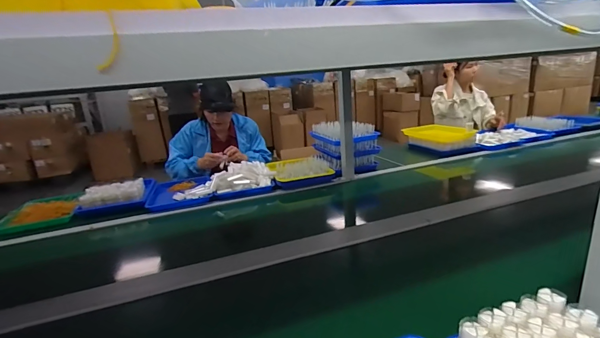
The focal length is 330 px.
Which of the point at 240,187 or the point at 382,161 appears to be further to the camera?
the point at 382,161

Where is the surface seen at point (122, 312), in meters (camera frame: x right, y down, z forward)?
(-0.398, 0.321, 0.730)

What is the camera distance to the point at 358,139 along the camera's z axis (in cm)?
143.1

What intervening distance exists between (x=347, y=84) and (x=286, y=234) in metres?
0.689

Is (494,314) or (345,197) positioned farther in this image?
(345,197)

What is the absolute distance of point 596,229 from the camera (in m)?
0.517

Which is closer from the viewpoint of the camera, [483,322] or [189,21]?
[189,21]

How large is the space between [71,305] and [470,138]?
1728mm

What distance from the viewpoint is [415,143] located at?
1754mm

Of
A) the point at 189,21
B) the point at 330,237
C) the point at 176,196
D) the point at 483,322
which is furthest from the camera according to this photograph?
the point at 176,196

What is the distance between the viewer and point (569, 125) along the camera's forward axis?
182.4 cm

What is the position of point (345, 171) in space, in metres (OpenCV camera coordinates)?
(0.186, 0.010, 1.345)

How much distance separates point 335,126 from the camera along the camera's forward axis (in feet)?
5.201

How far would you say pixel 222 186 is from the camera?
49.29 inches

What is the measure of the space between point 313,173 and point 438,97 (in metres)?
1.076

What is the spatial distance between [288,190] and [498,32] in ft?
3.309

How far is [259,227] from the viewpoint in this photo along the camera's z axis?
140.3cm

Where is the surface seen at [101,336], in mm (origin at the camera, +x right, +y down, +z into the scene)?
(-437, 367, 717)

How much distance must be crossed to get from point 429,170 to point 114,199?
1330 mm

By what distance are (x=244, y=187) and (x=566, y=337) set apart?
1.007 metres

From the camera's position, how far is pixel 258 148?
1.713 metres

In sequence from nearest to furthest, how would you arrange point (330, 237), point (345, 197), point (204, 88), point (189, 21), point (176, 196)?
point (189, 21) → point (330, 237) → point (176, 196) → point (345, 197) → point (204, 88)

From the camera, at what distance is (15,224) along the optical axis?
1041 millimetres
